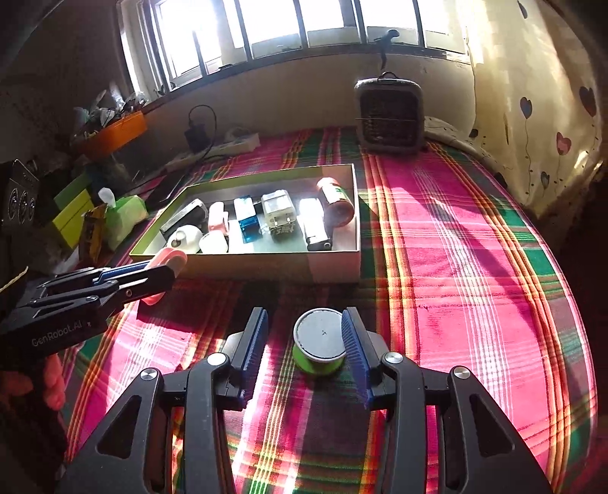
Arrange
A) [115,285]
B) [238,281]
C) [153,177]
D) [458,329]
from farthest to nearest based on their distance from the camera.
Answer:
1. [153,177]
2. [238,281]
3. [458,329]
4. [115,285]

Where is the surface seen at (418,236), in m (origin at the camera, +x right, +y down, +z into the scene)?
(0.112, -0.018, 0.206)

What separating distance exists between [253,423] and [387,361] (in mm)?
100

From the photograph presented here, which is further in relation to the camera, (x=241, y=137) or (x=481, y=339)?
(x=241, y=137)

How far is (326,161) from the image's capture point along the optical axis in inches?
14.33

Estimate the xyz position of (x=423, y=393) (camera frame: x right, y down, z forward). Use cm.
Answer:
(3.8, 4.3, 5.7)

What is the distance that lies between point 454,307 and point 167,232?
0.994 ft

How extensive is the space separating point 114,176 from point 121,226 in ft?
1.196

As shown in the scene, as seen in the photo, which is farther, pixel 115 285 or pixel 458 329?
pixel 458 329

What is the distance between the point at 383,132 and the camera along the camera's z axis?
334 millimetres

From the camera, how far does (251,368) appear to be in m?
0.082

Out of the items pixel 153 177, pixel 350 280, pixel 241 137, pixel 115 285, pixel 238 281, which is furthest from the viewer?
pixel 153 177

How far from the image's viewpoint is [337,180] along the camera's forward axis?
0.892 feet

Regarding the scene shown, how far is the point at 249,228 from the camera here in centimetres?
25.7

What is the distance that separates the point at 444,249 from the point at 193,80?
2.323 ft

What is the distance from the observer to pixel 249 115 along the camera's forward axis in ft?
1.701

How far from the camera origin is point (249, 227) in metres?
0.258

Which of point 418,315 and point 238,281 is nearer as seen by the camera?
point 418,315

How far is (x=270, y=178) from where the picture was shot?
0.284 m

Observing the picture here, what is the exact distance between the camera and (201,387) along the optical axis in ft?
0.206

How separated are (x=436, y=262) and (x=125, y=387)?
29.8cm

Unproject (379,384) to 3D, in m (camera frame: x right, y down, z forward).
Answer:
(0.026, 0.044, 0.068)

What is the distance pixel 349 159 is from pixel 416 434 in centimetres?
38.0
